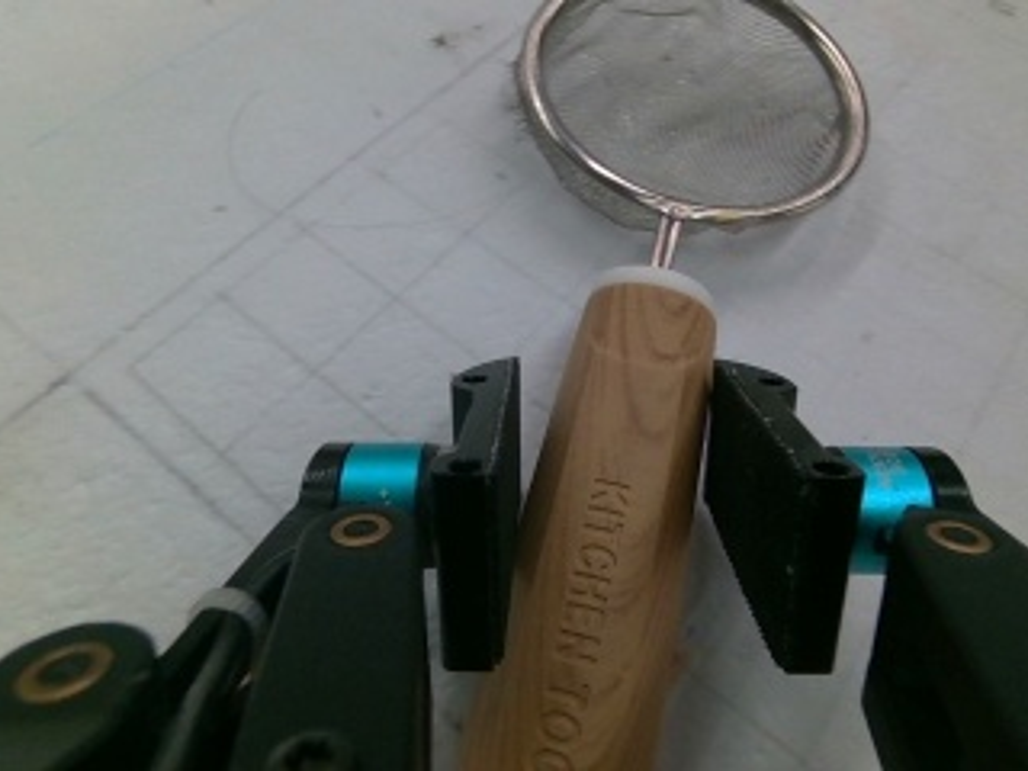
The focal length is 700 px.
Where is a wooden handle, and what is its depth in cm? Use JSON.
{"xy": [611, 515], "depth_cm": 8.1}
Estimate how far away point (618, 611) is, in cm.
7.7
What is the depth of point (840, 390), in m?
0.125
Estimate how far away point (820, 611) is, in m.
0.071
